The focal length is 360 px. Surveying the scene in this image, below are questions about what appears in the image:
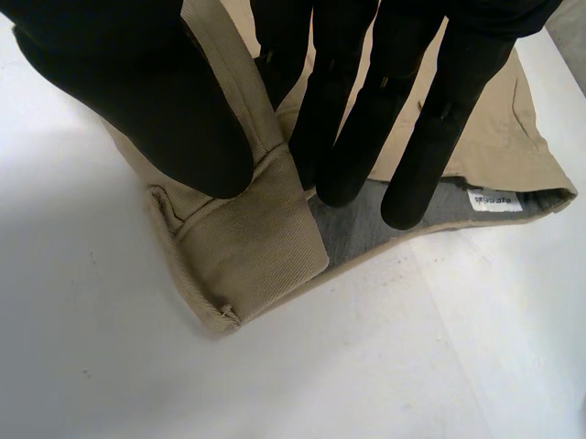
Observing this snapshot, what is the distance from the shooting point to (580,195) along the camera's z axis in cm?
38.8

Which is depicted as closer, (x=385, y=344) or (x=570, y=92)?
(x=385, y=344)

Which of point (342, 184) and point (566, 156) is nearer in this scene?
point (342, 184)

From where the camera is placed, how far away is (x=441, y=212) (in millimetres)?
240

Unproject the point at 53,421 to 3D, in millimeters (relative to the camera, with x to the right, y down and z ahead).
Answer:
(-77, 67, 117)

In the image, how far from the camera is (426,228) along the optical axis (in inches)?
8.92

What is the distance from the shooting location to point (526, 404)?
0.728 feet

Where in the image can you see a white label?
(493, 199)

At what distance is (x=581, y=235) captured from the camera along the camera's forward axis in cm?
34.4

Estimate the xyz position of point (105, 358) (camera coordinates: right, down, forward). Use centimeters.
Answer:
(-6.5, 5.0, 12.6)

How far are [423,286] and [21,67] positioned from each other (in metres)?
0.215

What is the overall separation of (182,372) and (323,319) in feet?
0.212

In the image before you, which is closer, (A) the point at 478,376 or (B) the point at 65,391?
(B) the point at 65,391

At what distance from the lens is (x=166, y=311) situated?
137 mm

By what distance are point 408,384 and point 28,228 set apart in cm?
18.0

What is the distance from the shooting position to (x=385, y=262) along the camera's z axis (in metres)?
0.196

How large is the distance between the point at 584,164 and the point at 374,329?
0.434 meters

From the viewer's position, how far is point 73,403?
120mm
